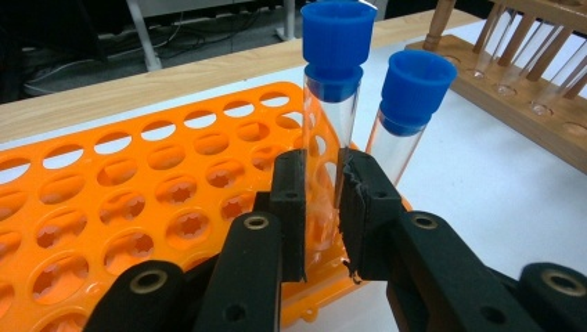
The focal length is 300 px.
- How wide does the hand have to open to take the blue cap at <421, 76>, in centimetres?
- about 1.4 centimetres
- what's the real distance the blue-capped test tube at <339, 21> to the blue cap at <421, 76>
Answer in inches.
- about 1.2 inches
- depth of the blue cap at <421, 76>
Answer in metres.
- about 0.074 metres
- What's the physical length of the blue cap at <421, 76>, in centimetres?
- about 2.2 centimetres
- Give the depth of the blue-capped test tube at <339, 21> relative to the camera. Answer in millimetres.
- about 53 millimetres
